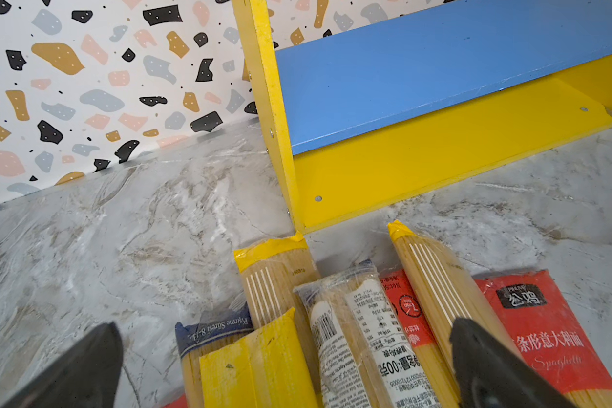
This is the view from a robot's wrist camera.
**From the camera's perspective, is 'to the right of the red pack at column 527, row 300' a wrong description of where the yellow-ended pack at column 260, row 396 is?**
yes

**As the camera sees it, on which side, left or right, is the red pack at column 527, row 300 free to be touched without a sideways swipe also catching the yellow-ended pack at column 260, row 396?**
right

